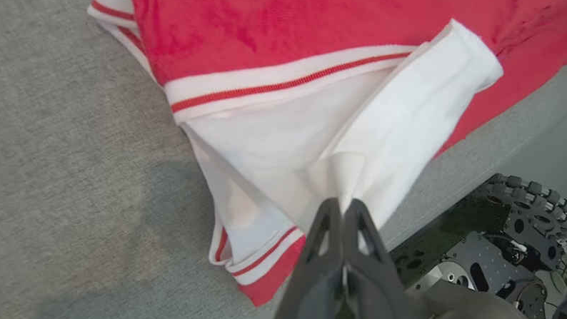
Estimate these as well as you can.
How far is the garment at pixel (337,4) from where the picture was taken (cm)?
19.2
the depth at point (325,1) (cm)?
19.2
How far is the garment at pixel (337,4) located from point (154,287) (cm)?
18.0
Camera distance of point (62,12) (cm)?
18.5
